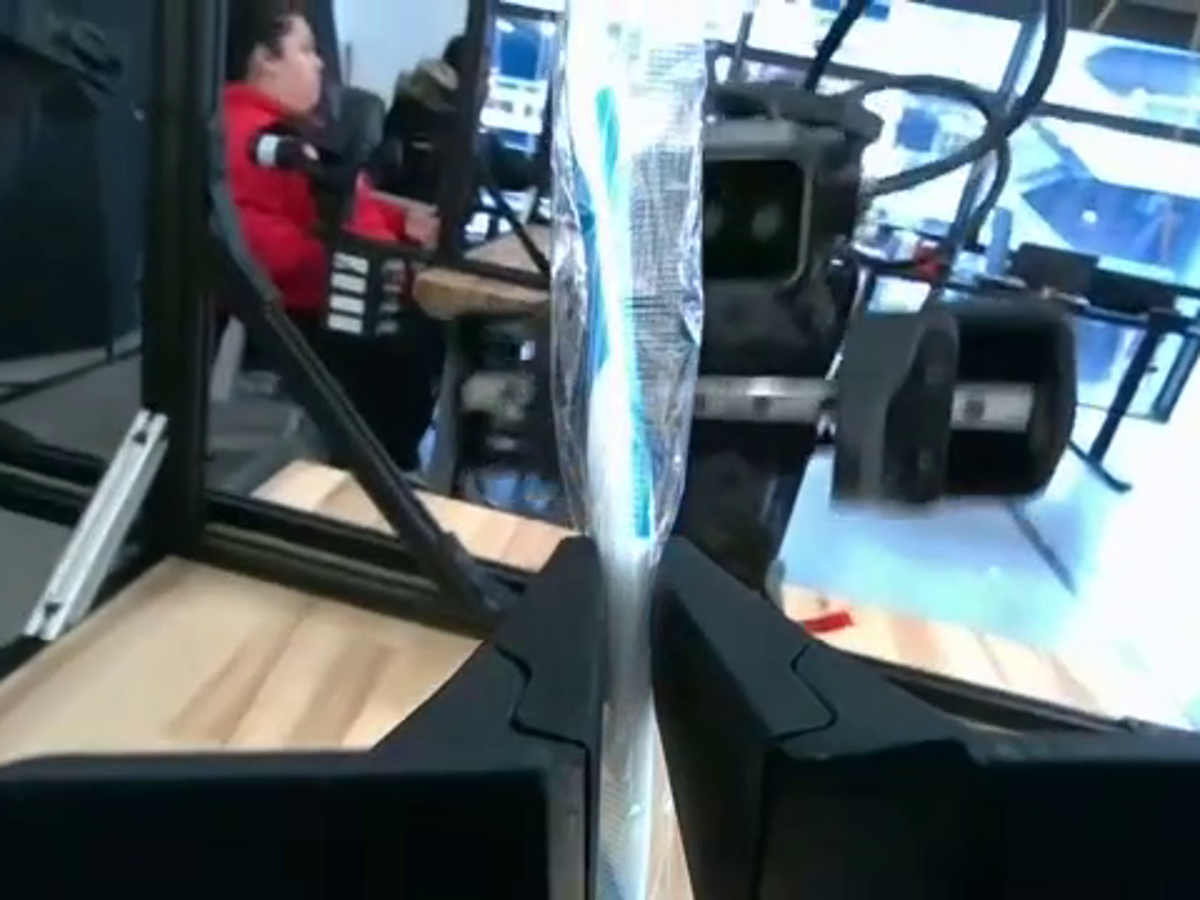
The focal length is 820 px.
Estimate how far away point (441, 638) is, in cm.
54.1
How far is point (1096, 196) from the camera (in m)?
3.830
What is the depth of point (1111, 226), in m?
3.854
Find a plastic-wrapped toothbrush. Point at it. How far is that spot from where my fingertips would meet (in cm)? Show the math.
Where the fingertips would meet: pixel (640, 582), depth ≈ 10.9 cm
Plastic-wrapped toothbrush: pixel (628, 76), depth ≈ 11.3 cm
Ahead = object depth − fingertip depth = 11.3 − 10.9 = 0.4 cm
Right of the fingertips ≈ -0.1 cm
Down from the fingertips ≈ -6.9 cm
Total distance = √(ahead² + right² + down²) = √(0.4² + (-0.1)² + (-6.9)²) = 6.9 cm
